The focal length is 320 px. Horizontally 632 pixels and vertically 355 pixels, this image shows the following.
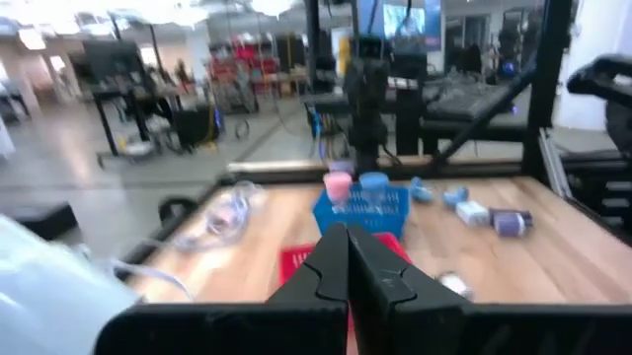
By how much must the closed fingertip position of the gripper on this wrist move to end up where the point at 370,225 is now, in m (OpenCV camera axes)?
(0.069, 0.049, 0.376)

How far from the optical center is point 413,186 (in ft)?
2.097

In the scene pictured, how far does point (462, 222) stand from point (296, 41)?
188.14 inches

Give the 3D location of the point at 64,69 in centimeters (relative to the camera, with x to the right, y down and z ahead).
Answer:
(-383.0, -167.5, 476.5)

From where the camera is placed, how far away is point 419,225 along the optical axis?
0.544 metres

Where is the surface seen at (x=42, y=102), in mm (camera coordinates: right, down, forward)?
(-4217, -1200, 4834)

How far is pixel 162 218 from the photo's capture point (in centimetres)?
65.6

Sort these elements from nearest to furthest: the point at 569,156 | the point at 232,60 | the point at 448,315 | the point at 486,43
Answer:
1. the point at 448,315
2. the point at 569,156
3. the point at 486,43
4. the point at 232,60

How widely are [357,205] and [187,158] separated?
3.857m

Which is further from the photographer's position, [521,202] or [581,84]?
[581,84]

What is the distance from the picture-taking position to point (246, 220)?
24.19 inches

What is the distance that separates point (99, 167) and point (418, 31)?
13.447 ft

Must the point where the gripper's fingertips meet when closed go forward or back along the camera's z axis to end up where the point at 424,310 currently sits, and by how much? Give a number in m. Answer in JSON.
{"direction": "back", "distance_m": 0.059}

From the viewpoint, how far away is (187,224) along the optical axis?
0.611 meters

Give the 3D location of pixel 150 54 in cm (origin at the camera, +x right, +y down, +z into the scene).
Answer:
(-244.8, -183.2, 461.4)

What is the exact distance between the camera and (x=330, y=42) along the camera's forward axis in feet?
3.714

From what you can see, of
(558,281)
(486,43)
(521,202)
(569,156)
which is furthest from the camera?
(486,43)

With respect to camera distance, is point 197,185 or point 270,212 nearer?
point 270,212

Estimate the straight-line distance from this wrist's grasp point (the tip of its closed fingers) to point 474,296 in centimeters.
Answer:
34.7

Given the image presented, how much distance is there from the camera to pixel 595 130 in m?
3.419

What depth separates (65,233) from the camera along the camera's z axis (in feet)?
7.928

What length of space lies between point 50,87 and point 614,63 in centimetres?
635.2

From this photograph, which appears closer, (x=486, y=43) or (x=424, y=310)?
(x=424, y=310)

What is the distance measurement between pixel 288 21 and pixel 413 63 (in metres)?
4.002

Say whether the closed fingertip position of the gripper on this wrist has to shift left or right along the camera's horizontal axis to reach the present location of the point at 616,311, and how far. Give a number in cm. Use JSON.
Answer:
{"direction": "right", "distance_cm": 2.4}

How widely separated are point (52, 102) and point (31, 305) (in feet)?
20.103

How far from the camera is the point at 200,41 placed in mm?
4640
